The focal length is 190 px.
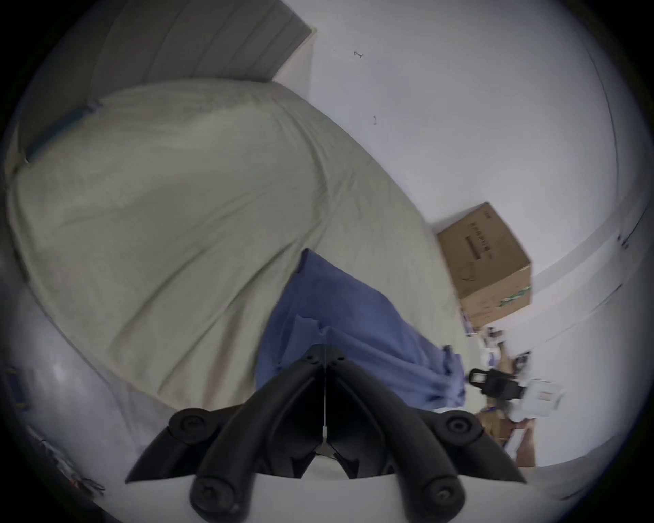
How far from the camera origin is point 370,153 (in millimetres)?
1006

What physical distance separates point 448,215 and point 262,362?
147.6 cm

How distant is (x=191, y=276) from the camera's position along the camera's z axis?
14.6cm

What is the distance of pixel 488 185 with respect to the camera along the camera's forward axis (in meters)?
0.955

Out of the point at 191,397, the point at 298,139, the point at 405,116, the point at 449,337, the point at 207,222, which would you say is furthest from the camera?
the point at 405,116

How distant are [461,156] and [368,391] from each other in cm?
135.1

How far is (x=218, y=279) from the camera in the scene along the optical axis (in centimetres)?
16.4

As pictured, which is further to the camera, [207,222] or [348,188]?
[348,188]

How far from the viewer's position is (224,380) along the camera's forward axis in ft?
0.406

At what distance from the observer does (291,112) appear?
1.731ft

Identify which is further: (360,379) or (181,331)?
(181,331)

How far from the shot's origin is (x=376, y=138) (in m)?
0.939

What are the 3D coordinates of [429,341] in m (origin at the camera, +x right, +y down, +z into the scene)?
(0.247, 0.191, 0.402)

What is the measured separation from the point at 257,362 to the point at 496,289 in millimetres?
1209

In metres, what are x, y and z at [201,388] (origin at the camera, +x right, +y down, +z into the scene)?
(-0.097, 0.097, 0.108)

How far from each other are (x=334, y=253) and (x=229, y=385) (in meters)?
0.234

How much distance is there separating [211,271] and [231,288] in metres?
0.026

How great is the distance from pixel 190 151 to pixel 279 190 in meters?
0.151

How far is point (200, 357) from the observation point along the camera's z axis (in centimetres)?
12.1

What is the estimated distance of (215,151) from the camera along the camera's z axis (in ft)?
0.751

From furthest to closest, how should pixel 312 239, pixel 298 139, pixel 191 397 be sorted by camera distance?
pixel 298 139 → pixel 312 239 → pixel 191 397

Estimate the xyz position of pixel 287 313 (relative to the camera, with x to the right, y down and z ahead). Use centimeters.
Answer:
(-4.2, 5.4, 19.7)

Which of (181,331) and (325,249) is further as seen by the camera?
(325,249)
